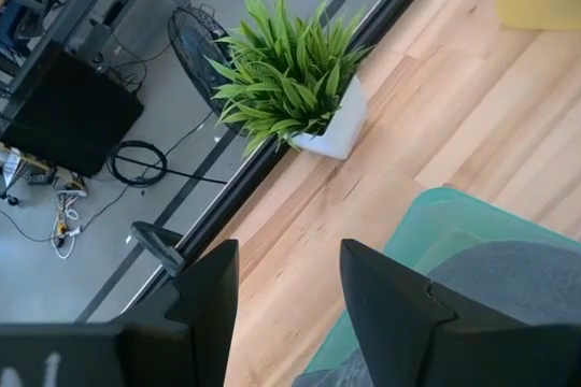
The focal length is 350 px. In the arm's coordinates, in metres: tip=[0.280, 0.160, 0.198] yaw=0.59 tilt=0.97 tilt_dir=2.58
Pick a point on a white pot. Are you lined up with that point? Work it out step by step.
White pot: at (339, 126)
Spot straight below the gripper: (414, 336)
Gap right in the picture ≈ -0.017 m
Gap up in the picture ≈ 0.168 m
Picture right, in the arm's axes = (cos(yaw), sin(yaw)) = (cos(0.59), sin(0.59)) = (0.831, 0.556)
Picture up, in the arm's axes = (-sin(yaw), cos(yaw)) = (-0.556, 0.831)
Move = gap right * picture right + gap up * picture up = -0.017 * (0.831, 0.556) + 0.168 * (-0.556, 0.831) = (-0.108, 0.130) m
Target = tip + move = (0.280, 0.160) + (-0.108, 0.130) = (0.172, 0.290) m
Length of the move = sqrt((-0.108)^2 + 0.130^2) = 0.169 m
Lined up (within 0.02 m)? 0.169 >= 0.02, so no
